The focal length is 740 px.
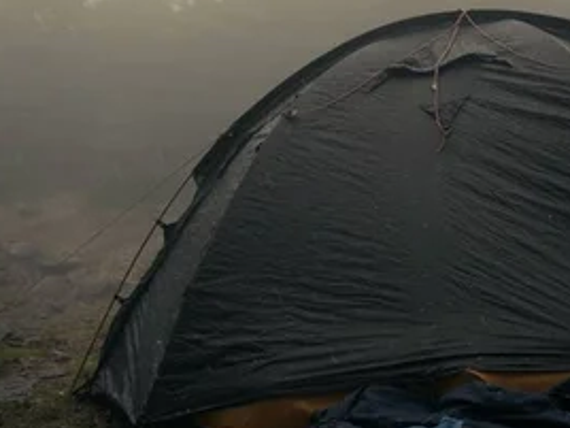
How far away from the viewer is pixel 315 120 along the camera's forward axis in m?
5.77

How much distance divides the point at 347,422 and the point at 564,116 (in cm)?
268

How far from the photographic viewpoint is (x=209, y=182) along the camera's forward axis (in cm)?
659

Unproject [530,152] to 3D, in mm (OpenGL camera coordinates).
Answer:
(1773, 442, -5179)

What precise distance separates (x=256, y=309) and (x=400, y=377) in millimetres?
1065

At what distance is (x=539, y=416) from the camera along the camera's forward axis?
4044 millimetres

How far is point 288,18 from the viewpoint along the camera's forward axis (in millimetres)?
31882

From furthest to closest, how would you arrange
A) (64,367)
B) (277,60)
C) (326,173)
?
1. (277,60)
2. (64,367)
3. (326,173)

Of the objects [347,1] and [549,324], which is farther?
[347,1]

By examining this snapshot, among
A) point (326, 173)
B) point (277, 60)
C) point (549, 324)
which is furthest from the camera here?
point (277, 60)

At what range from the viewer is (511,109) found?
540 centimetres

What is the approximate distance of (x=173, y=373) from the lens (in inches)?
193

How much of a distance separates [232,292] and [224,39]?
93.7 feet

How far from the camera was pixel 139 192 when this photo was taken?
27341mm

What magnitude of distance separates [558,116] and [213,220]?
2.66m

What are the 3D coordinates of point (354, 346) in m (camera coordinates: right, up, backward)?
(0.44, -0.83, -4.74)

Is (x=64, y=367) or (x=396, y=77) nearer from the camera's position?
(x=396, y=77)

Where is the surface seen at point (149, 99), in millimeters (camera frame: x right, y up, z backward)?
(-5553, 4821, -31665)

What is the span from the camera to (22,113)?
107ft

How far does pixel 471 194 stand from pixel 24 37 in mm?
32304

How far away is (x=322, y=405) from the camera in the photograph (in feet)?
15.3

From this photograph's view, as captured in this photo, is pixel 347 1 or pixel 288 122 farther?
pixel 347 1

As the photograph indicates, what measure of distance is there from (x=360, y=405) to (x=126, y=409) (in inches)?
72.9
